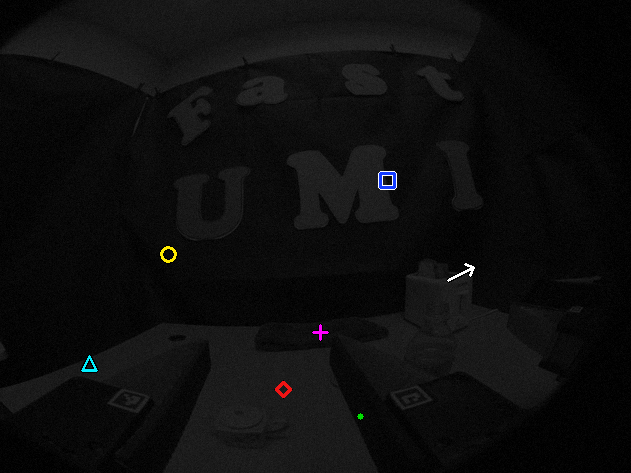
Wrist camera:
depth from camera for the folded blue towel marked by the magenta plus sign 58.0 cm
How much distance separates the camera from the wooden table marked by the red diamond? 34.0 cm
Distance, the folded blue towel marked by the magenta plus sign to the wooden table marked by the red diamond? 24.9 cm
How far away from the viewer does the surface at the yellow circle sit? 75.1 cm
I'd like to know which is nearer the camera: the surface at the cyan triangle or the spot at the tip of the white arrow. the surface at the cyan triangle
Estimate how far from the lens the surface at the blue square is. 74.8 cm
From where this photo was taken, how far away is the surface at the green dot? 7.8 cm
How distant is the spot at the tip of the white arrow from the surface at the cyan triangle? 116.2 cm
